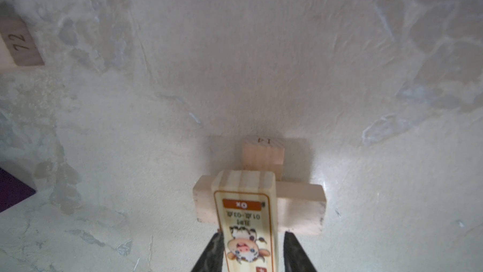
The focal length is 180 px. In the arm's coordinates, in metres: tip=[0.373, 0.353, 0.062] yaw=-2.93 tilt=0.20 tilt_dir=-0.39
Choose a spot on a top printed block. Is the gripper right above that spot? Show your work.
Top printed block: pixel (244, 207)
Where the gripper would land: (252, 245)
Offset right in the image ≈ -0.003 m
Offset up in the image ≈ 0.024 m
Image right, in the arm's axes = (cos(yaw), sin(yaw)) = (cos(-2.93), sin(-2.93)) = (-0.978, -0.210)
Image up, in the arm's axes = (-sin(yaw), cos(yaw)) = (0.210, -0.978)
Move = offset right × image right + offset up × image up = -0.003 × (-0.978, -0.210) + 0.024 × (0.210, -0.978) = (0.008, -0.023) m
New position = tip + move = (0.373, 0.353) + (0.008, -0.023) = (0.381, 0.330) m
Distance to move = √(0.008² + (-0.023)²) = 0.024 m
Lined up (within 0.02 m)? 0.024 ≥ 0.02, so no
